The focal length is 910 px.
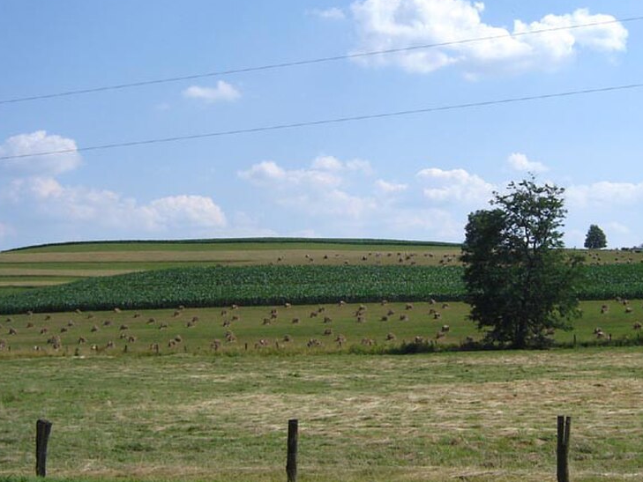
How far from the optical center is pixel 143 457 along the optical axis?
18991 millimetres

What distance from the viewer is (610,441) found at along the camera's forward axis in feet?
61.7

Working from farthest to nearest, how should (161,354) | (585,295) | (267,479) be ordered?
(585,295)
(161,354)
(267,479)

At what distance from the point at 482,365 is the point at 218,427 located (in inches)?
831

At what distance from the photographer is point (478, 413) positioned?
24.6 m

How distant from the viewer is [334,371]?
4097 centimetres

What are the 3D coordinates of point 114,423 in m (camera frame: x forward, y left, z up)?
(24.80, 5.57, -4.92)

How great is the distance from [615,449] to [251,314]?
181ft

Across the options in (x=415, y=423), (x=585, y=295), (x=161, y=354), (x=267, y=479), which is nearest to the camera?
(x=267, y=479)

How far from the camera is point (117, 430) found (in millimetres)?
23333

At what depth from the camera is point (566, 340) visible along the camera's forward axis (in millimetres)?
55145

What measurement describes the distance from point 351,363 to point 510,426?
23.4 m

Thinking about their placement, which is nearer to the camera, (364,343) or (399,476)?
(399,476)

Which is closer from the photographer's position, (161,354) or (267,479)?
(267,479)

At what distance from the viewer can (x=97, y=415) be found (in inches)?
1044

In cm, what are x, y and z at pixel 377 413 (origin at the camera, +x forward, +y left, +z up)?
(2547, -159, -487)

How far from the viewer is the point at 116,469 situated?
17013 mm

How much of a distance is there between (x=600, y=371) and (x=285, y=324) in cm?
3212

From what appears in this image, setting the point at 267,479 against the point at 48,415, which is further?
the point at 48,415

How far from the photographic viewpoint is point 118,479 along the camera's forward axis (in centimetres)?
1390

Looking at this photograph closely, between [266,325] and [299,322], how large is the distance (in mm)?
2351

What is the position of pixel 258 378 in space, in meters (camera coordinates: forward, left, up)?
(38.29, 2.62, -5.77)

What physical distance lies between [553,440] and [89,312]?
203 ft
